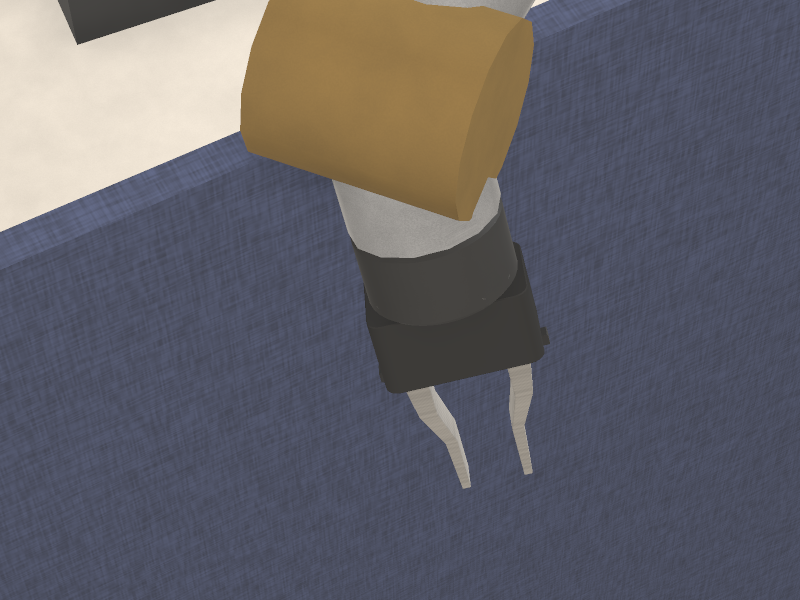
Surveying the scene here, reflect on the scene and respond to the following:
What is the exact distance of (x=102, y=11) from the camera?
1.487 meters

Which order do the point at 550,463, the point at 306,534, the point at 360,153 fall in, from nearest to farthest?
1. the point at 360,153
2. the point at 306,534
3. the point at 550,463

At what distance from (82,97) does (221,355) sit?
362 millimetres

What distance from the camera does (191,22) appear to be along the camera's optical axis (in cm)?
151.3

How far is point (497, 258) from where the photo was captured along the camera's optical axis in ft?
3.447

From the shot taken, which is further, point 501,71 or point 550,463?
point 550,463

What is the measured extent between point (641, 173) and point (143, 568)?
0.372m

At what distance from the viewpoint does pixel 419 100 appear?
0.970 m

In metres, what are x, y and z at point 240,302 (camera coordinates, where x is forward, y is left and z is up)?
(1.147, 0.082, -0.001)

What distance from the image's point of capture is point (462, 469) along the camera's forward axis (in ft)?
3.722

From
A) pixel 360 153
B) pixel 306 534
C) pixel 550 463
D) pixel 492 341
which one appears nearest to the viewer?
pixel 360 153

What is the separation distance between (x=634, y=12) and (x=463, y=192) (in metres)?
0.181

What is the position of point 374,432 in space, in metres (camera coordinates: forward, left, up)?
(1.323, 0.015, -0.079)

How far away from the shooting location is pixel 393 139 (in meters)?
0.979

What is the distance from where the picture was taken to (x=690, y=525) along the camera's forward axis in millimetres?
1677

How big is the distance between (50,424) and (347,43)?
0.947ft

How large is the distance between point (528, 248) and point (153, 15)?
1.283 ft

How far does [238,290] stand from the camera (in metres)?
1.137

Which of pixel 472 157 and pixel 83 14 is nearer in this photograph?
pixel 472 157

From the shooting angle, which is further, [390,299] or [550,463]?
[550,463]

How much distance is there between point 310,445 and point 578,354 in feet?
0.614

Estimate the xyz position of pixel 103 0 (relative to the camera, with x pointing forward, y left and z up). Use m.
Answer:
(1.479, 0.197, 0.199)

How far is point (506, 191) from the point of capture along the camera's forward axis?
3.907 feet
